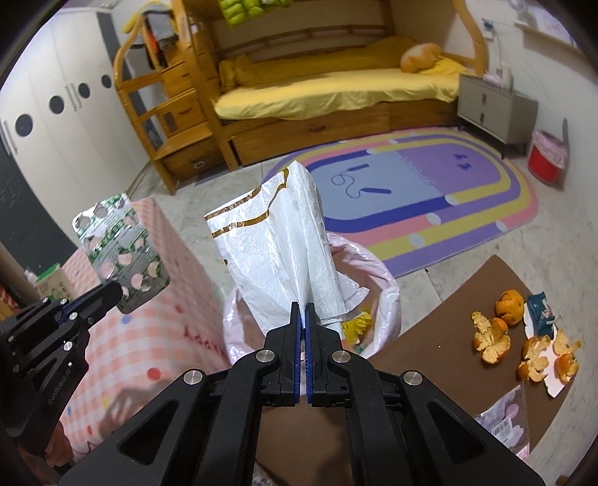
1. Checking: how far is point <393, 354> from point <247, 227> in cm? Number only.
23
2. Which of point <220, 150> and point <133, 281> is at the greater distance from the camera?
point <220, 150>
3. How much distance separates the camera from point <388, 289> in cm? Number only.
32
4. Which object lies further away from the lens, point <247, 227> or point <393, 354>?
point <393, 354>
